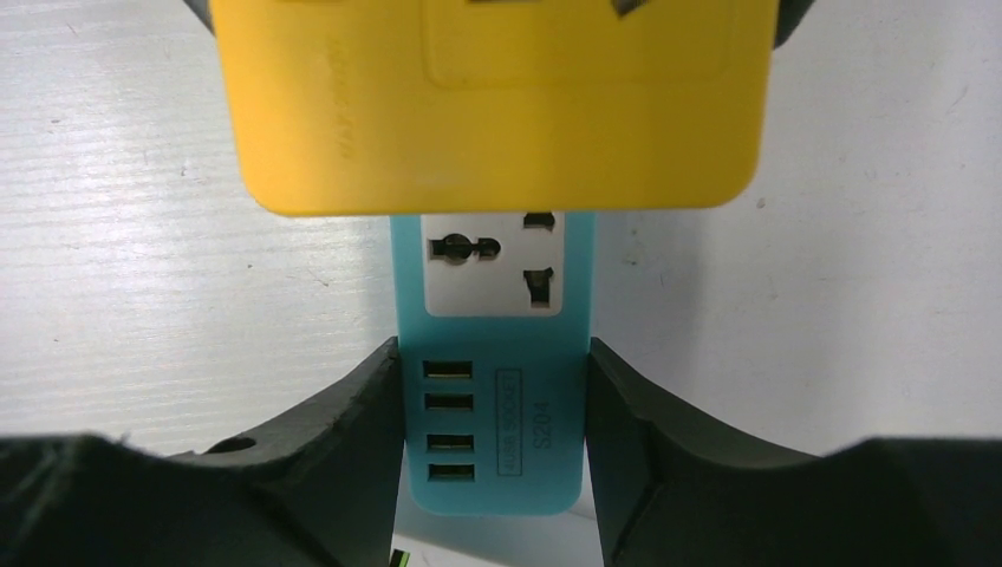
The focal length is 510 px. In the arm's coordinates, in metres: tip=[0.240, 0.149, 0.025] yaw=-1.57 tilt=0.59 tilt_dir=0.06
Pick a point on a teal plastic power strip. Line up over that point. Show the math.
Teal plastic power strip: at (495, 369)
Spot straight below the gripper: (497, 348)
Offset right in the picture ≈ 0.001 m
Offset up in the picture ≈ 0.004 m
Picture right, in the arm's axes = (cos(yaw), sin(yaw)) = (cos(-1.57), sin(-1.57)) = (0.001, -1.000)
Picture up, in the arm's axes = (-sin(yaw), cos(yaw)) = (1.000, 0.001)
Move = offset right · picture right + offset up · picture up = 0.001 · (0.001, -1.000) + 0.004 · (1.000, 0.001) = (0.004, -0.001) m
Goal = tip + move = (0.240, 0.149) + (0.004, -0.001) = (0.244, 0.148) m
Distance to move = √(0.004² + (-0.001)²) = 0.004 m
Lined up already (within 0.02 m)? 0.004 < 0.02, so yes
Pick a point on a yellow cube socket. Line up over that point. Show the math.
Yellow cube socket: at (418, 105)
Spot straight below the gripper: (497, 348)
Offset right in the picture ≈ -0.007 m
Offset up in the picture ≈ 0.063 m
Picture right, in the arm's axes = (cos(yaw), sin(yaw)) = (cos(-1.57), sin(-1.57)) = (0.001, -1.000)
Picture up, in the arm's axes = (-sin(yaw), cos(yaw)) = (1.000, 0.001)
Move = offset right · picture right + offset up · picture up = -0.007 · (0.001, -1.000) + 0.063 · (1.000, 0.001) = (0.063, 0.007) m
Goal = tip + move = (0.240, 0.149) + (0.063, 0.007) = (0.303, 0.156) m
Distance to move = √(0.063² + 0.007²) = 0.063 m
Lined up already (within 0.02 m)? 0.063 ≥ 0.02, so no
